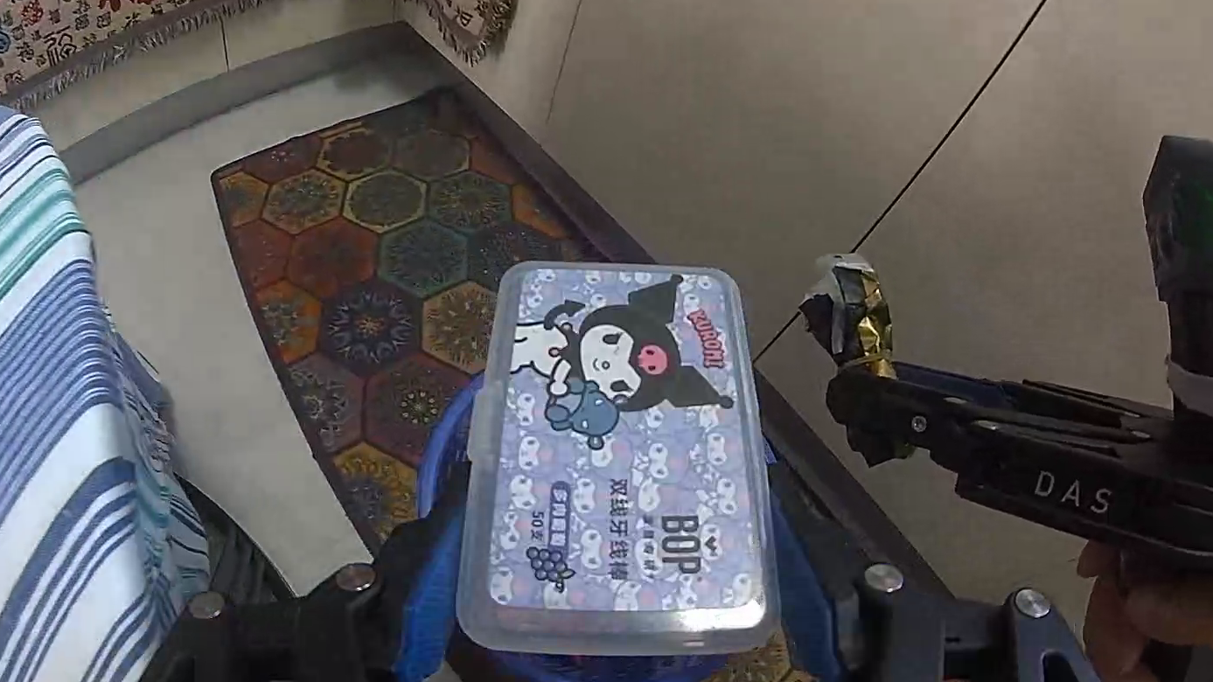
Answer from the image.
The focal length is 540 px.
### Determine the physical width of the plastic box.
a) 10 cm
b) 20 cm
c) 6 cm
c

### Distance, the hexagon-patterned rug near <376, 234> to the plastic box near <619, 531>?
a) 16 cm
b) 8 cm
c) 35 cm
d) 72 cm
d

